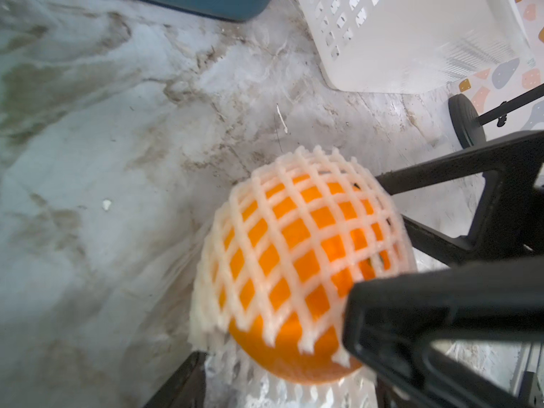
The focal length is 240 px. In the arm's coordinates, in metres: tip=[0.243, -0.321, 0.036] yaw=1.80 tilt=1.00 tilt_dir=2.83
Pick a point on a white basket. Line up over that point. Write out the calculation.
White basket: at (390, 45)
Spot straight below the gripper: (259, 355)
Offset right in the image ≈ 0.047 m
Offset up in the image ≈ 0.159 m
Image right, in the arm's axes = (cos(yaw), sin(yaw)) = (cos(1.80), sin(1.80)) = (-0.227, 0.974)
Image up, in the arm's axes = (-sin(yaw), cos(yaw)) = (-0.974, -0.227)
Move = offset right · image right + offset up · image up = 0.047 · (-0.227, 0.974) + 0.159 · (-0.974, -0.227) = (-0.166, 0.010) m
Target = tip + move = (0.243, -0.321) + (-0.166, 0.010) = (0.077, -0.311) m
Distance to move = √((-0.166)² + 0.010²) = 0.166 m
Already lined up (within 0.02 m)? 0.166 ≥ 0.02, so no
